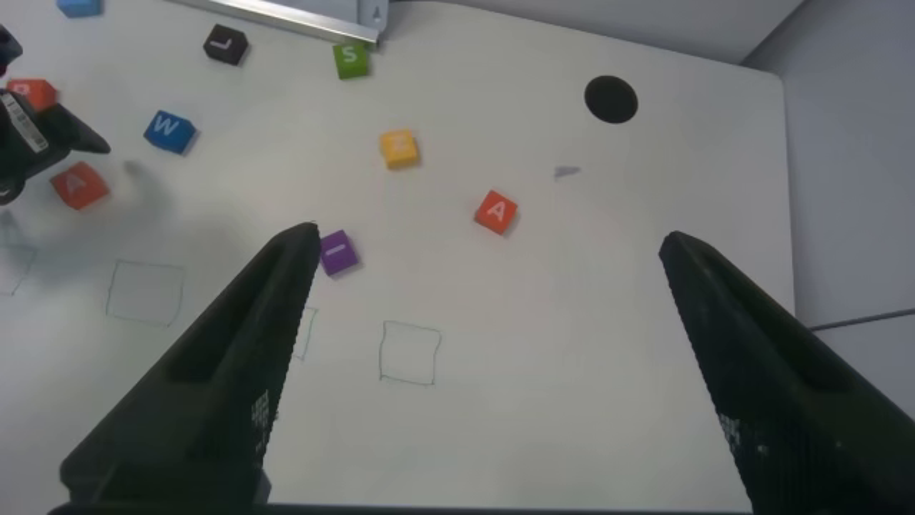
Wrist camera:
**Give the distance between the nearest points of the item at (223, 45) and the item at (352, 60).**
Roughly 3.3 inches.

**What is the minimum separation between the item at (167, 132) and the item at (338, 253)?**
Roughly 6.2 inches.

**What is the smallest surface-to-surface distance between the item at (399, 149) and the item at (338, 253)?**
Roughly 3.0 inches.

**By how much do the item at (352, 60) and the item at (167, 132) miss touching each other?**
Roughly 5.6 inches.

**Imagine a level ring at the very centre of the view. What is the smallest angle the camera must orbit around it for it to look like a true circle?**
Roughly 18 degrees.

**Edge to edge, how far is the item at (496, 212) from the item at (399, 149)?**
Roughly 2.9 inches.

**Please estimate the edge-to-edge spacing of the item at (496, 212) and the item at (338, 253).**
Roughly 4.4 inches.

